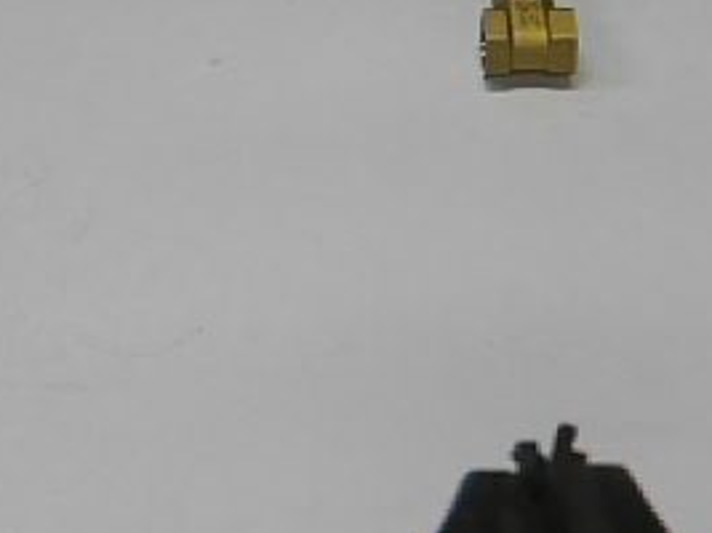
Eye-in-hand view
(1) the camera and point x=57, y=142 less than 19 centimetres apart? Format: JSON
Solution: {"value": false}
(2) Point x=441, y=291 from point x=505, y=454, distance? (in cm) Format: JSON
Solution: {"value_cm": 6.3}
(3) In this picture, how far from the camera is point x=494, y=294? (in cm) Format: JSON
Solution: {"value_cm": 42.1}
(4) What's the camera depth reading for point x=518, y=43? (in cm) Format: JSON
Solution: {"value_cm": 47.1}
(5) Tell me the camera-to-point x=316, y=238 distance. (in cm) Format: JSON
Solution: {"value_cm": 44.0}
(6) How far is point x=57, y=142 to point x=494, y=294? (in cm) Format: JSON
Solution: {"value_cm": 16.4}
